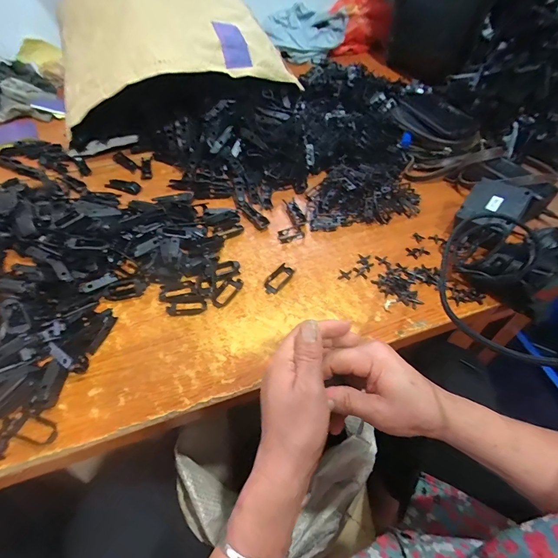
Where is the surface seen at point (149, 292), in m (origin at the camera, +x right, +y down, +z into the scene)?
(-0.172, 0.018, 0.454)

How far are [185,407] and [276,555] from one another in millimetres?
160

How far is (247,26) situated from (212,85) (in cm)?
16.6

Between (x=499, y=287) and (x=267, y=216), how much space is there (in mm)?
343

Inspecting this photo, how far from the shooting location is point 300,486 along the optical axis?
0.25 metres

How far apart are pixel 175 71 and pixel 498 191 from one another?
541mm

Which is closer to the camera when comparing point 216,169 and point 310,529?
point 310,529

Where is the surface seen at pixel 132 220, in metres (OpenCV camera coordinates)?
(-0.200, -0.079, 0.465)

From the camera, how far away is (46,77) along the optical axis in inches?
34.36

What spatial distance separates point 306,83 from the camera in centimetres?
77.6

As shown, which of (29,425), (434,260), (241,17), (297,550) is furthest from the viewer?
(241,17)

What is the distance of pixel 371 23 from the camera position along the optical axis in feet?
3.51

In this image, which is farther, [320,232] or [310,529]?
[320,232]

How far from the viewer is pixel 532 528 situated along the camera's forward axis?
0.29 meters

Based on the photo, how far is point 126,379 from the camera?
37.4 cm

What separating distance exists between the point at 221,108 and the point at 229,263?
0.34 m

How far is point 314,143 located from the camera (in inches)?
24.39

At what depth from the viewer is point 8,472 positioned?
0.32m

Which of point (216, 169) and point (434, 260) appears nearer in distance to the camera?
point (434, 260)

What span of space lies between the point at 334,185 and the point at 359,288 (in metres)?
0.21

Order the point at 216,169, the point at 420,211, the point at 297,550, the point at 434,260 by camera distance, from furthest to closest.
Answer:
the point at 216,169 > the point at 420,211 > the point at 434,260 > the point at 297,550

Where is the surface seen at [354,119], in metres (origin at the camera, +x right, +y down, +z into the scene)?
(0.144, -0.303, 0.650)

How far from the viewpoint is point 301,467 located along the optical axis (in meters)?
0.25
